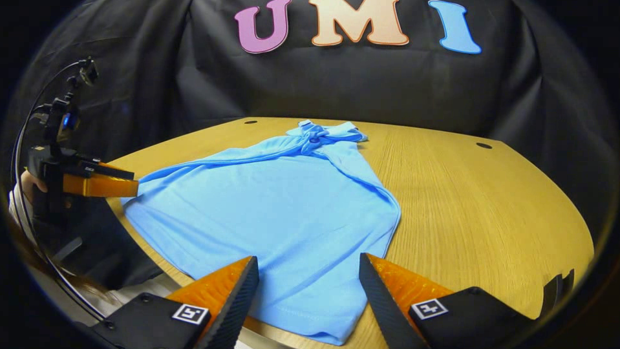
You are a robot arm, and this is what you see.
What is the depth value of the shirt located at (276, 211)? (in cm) I'd say 23.9 cm.
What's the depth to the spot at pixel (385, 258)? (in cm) Maybe 16.1 cm.
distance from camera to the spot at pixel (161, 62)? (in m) Approximately 0.688 m.
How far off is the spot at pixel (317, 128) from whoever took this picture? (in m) Looks like 0.433 m.
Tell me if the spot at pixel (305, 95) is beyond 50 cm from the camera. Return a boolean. true
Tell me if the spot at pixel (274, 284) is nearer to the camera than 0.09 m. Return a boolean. false
